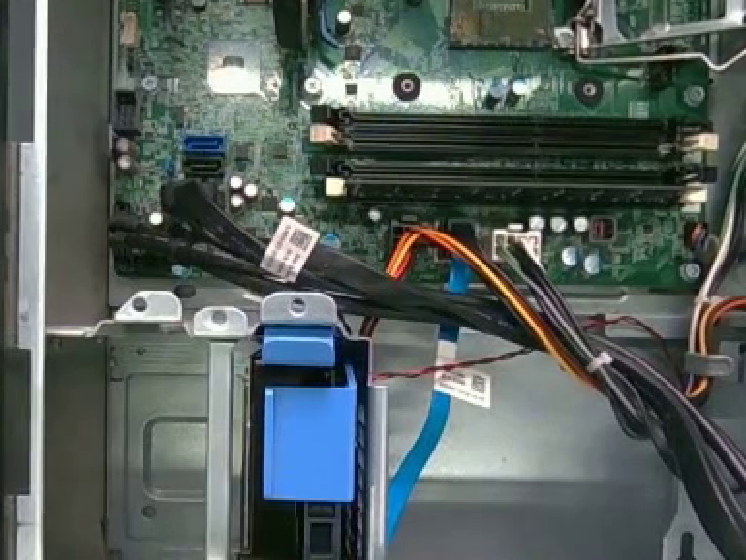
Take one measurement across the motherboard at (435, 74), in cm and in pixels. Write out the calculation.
Real size ≈ 24.5 cm
Edge pixels: (115, 72), (710, 76)
Size in pixels = √((710 - 115)² + (76 - 72)²) = 595 px
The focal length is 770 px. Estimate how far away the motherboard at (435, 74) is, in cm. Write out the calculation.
Depth = focal length × real size / size in pixels = 770 × 24.5 / 595 = 31.7 cm
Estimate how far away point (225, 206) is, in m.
0.312
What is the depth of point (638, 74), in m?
0.316
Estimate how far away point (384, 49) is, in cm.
31.6
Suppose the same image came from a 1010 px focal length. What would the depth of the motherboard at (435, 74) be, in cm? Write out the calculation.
Depth = focal length × real size / size in pixels = 1010 × 24.5 / 595 = 41.6 cm
